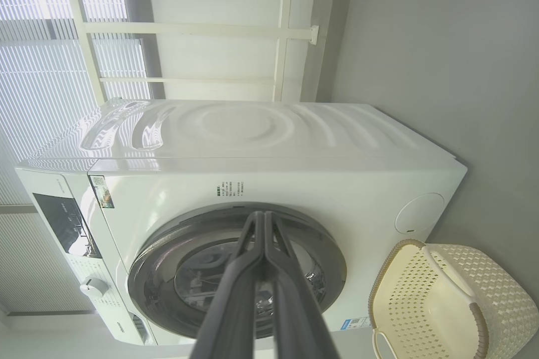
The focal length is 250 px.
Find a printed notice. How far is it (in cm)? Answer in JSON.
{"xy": [229, 188], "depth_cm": 42.1}
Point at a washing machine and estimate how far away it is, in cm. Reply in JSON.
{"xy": [147, 183], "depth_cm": 41.0}
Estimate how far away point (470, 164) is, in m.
0.478
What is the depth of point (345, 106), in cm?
74.8
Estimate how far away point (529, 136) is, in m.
0.370
